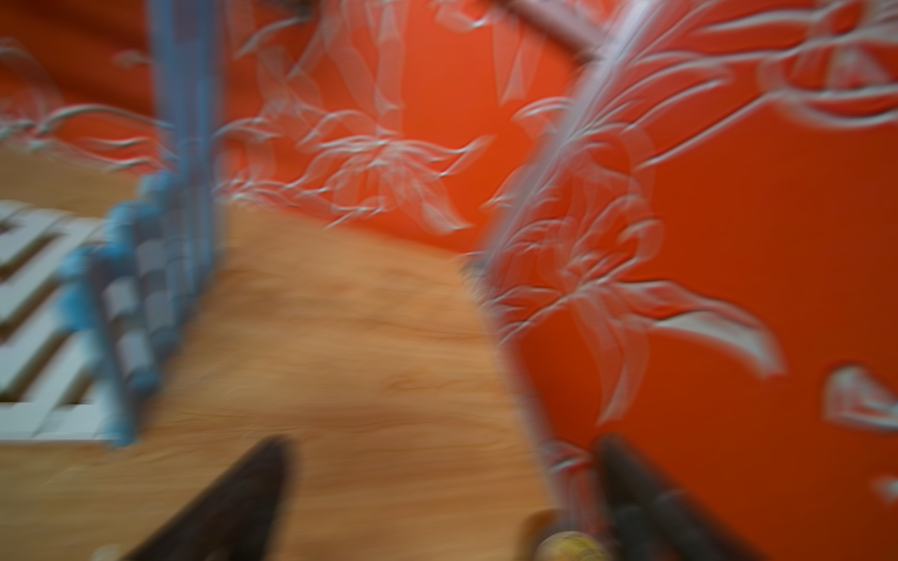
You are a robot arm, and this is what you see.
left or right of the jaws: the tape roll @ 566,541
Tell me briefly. Right, judging by the image.
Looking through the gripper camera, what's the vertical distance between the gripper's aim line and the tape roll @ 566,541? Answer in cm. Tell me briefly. 28 centimeters down in the wrist view.
